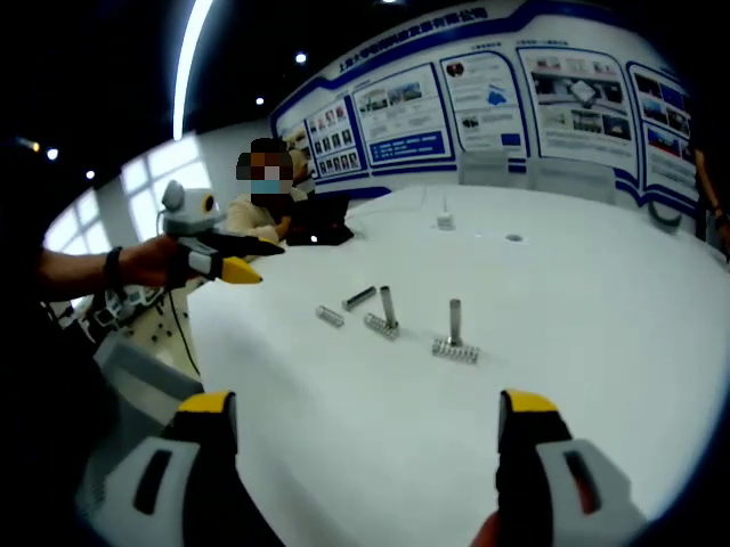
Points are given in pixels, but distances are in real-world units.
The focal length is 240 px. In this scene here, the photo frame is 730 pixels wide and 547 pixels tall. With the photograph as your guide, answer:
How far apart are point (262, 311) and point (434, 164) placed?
2.38 m

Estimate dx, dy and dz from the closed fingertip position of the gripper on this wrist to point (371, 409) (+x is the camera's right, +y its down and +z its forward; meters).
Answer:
(-0.002, 0.059, 0.079)

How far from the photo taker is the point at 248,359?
30.0 cm

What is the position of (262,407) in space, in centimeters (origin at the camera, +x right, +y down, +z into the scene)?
(-11.9, 14.0, 22.3)

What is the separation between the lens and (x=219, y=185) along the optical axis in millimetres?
3456

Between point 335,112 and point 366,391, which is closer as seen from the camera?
point 366,391

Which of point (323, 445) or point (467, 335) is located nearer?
point (323, 445)

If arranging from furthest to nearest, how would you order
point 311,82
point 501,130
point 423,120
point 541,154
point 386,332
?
point 311,82, point 423,120, point 501,130, point 541,154, point 386,332

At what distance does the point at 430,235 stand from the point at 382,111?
2.46m

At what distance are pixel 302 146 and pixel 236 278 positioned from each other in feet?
13.31

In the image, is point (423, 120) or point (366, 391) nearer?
point (366, 391)

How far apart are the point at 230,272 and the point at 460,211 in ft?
2.13

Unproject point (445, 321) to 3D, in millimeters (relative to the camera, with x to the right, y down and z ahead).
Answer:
(96, 50, 287)

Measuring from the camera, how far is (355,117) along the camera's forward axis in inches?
98.09

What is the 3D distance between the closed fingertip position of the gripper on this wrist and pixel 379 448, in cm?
8.9

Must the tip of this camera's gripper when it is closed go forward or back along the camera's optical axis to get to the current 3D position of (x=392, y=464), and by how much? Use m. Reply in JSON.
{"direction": "forward", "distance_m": 0.026}

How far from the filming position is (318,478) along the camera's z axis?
0.15 metres

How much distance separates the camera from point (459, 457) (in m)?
0.14

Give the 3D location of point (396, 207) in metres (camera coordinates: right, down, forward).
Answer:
(0.100, -0.272, 0.846)

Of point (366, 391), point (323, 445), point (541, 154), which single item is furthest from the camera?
point (541, 154)

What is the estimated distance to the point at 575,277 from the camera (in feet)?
0.92

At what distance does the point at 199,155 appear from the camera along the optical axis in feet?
9.89

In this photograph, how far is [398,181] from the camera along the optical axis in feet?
8.71

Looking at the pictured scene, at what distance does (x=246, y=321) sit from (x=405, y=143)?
8.346 feet

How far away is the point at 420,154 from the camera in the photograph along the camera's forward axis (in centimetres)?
224.6

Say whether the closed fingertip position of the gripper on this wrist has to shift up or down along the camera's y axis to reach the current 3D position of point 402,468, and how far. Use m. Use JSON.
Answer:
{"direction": "down", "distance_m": 0.086}

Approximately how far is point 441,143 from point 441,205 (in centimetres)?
172.9
